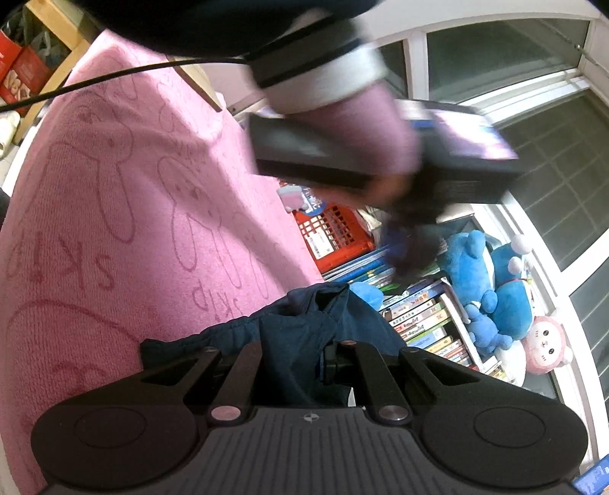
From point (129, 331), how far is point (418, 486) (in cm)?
10.0

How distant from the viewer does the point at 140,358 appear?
0.279 feet

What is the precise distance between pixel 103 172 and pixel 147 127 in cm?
7.8

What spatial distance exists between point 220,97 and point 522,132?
114.3 centimetres

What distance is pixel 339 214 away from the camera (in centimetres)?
63.3

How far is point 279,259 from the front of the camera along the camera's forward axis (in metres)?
0.342

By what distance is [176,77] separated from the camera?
0.862ft

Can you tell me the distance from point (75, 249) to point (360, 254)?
1.841ft

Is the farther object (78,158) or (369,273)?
(369,273)

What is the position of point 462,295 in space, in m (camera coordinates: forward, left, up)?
(0.570, -0.335, -0.073)

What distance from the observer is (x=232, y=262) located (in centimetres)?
20.6

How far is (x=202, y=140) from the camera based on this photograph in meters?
0.261

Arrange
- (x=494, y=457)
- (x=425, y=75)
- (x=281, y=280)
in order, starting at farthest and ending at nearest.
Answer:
(x=425, y=75) > (x=281, y=280) > (x=494, y=457)

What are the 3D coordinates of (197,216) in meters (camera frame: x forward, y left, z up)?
(0.183, 0.078, 0.032)

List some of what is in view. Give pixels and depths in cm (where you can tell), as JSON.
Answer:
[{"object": "dark navy cloth garment", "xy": [304, 335]}, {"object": "pink rabbit-print towel", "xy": [114, 198], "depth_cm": 10.5}]

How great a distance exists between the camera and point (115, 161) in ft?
0.371

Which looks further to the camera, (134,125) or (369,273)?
(369,273)

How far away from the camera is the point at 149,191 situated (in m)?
0.136
